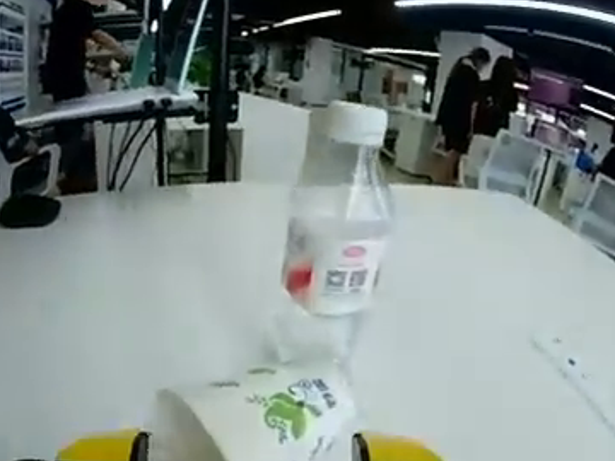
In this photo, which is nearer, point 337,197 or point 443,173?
point 337,197

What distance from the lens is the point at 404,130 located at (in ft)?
13.595

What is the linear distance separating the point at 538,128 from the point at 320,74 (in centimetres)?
334.9

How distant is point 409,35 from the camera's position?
16.228 ft

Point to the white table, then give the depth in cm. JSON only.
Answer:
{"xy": [76, 357], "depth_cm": 20.6}

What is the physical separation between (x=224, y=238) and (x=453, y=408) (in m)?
0.303

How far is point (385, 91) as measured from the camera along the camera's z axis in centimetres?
509.0

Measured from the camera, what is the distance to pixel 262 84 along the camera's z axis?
5.052 metres

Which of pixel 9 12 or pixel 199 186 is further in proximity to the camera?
pixel 9 12

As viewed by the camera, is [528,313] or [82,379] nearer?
[82,379]

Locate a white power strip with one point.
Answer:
[614, 417]

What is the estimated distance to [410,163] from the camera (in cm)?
409.1

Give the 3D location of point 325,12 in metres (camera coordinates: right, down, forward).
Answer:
(0.397, -3.261, 4.689)

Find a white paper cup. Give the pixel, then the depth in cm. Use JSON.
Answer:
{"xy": [262, 432], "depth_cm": 12.7}

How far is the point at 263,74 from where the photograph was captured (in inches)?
196.42

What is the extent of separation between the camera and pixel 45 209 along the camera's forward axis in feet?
1.286

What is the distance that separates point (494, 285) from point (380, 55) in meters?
5.478

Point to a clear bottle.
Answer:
[337,241]

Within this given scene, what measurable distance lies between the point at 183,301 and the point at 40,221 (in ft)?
0.870

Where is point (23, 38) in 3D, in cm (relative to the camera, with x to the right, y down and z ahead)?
(-290.3, -228.4, 259.8)

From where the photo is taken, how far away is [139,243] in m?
0.372
